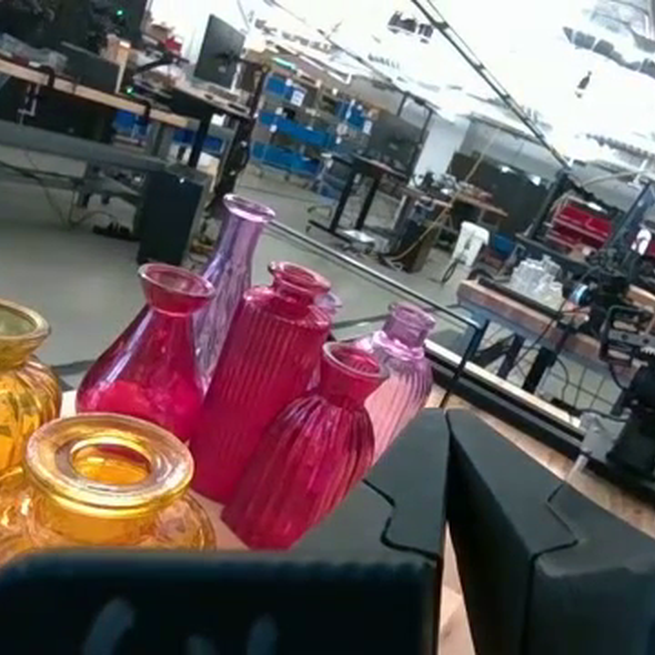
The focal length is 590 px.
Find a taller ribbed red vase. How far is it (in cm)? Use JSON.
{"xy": [277, 333], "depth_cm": 30.0}
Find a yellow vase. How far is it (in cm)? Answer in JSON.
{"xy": [95, 492], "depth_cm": 15.1}
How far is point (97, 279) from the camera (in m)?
2.934
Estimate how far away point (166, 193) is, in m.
3.319
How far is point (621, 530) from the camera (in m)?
0.062
